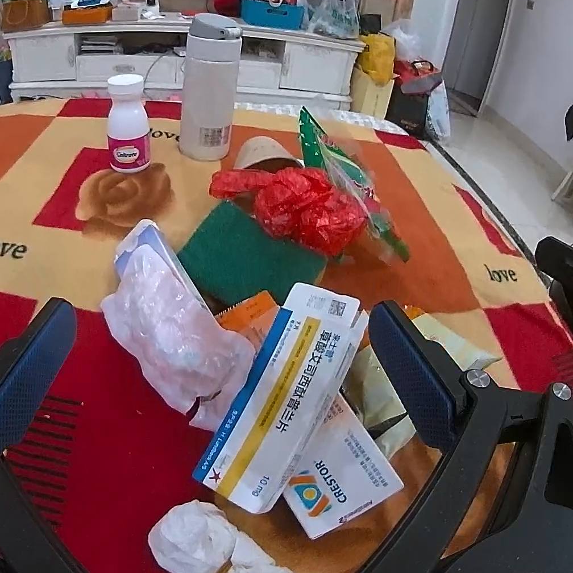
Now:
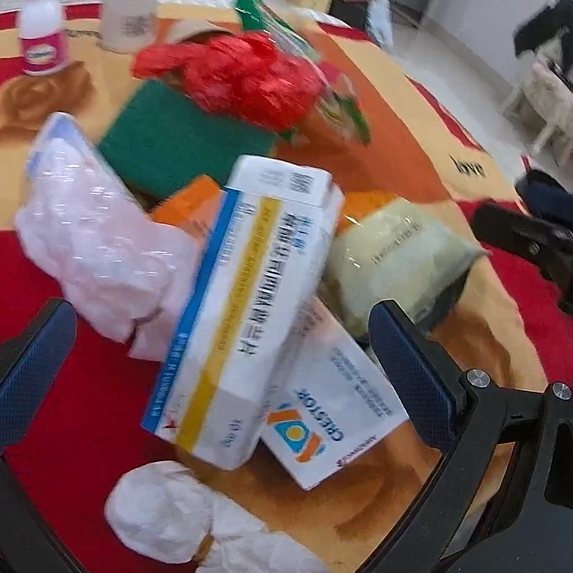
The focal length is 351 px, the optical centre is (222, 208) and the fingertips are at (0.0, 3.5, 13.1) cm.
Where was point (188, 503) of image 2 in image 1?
[218, 535]
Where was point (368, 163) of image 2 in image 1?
[404, 278]
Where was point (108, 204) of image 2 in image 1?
[186, 308]
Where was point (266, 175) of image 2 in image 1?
[312, 300]
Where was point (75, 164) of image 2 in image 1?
[161, 271]
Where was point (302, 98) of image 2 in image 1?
[348, 232]
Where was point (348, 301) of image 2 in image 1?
[368, 399]
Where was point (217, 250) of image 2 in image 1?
[267, 354]
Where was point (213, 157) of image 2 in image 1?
[273, 275]
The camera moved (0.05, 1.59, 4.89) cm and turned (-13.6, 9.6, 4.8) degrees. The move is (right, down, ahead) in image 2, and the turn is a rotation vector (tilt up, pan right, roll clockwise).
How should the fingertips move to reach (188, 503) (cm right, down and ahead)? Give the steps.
Same point in image 1: (218, 535)
Lens distortion: too large to triangulate
Depth by eye ≈ 9.5 cm
Right of the camera ≈ -1.3 cm
Down from the camera ≈ 10.9 cm
From the fingertips = (right, down, depth) − fingertips = (-1.3, 10.9, 9.5) − (0.0, 3.5, 13.1) = (-1.3, 7.4, -3.6) cm
Between the fingers? no
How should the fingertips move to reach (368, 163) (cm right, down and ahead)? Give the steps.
Same point in image 1: (404, 278)
Lens distortion: too large to triangulate
Depth by eye ≈ 27.3 cm
Right of the camera ≈ 12.1 cm
Down from the camera ≈ -3.7 cm
From the fingertips = (right, down, depth) − fingertips = (12.1, -3.7, 27.3) − (0.0, 3.5, 13.1) = (12.1, -7.2, 14.2) cm
Between the fingers? no
